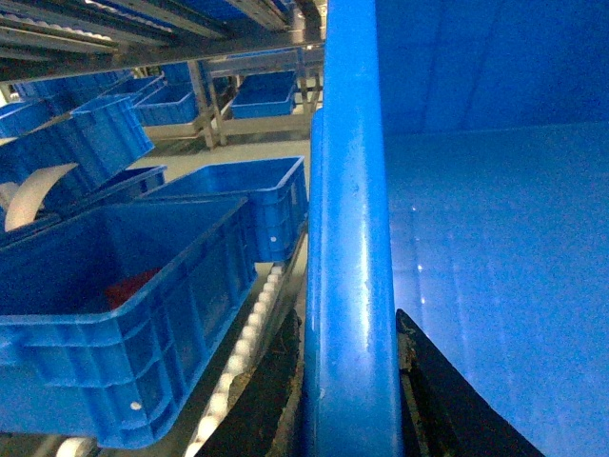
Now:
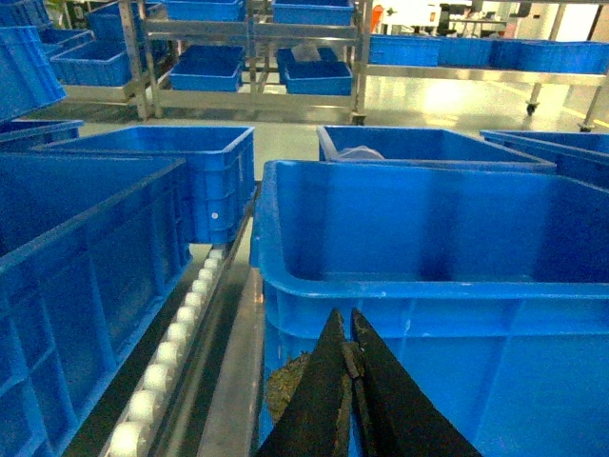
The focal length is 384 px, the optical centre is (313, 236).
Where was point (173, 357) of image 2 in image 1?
[247, 350]
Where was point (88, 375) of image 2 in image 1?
[192, 361]
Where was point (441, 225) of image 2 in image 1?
hidden
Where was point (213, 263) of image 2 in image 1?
[274, 277]
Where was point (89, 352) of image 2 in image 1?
[192, 346]
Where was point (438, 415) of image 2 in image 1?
on the gripper
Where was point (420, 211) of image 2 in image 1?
hidden
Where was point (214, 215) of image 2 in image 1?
[273, 239]
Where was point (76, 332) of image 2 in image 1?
[184, 332]
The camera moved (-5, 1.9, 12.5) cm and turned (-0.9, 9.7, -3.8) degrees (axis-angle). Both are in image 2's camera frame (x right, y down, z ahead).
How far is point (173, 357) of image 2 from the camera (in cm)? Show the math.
In image 1: (247, 350)
Lens distortion: small
Corrected for the turn = (247, 350) rotated by (0.9, -9.7, 3.8) degrees = (170, 342)
Parallax in y = 342 - 357 = -15 px
Pixels from centre = 342 - 236 = 106 px
Depth = (focal length * move down - pixels from centre * move ahead) / parallax = (384 * 1.9 - 106 * 12.5) / (-15) = (729.6 - 1325) / (-15) = -595.4 / (-15) = 39.7 cm
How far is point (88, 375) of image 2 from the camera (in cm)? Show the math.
In image 1: (192, 361)
Lens distortion: small
Corrected for the turn = (192, 361) rotated by (0.9, -9.7, 3.8) degrees = (108, 352)
Parallax in y = 352 - 375 = -23 px
Pixels from centre = 352 - 236 = 116 px
Depth = (focal length * move down - pixels from centre * move ahead) / parallax = (384 * 1.9 - 116 * 12.5) / (-23) = (729.6 - 1450) / (-23) = -720.4 / (-23) = 31.3 cm
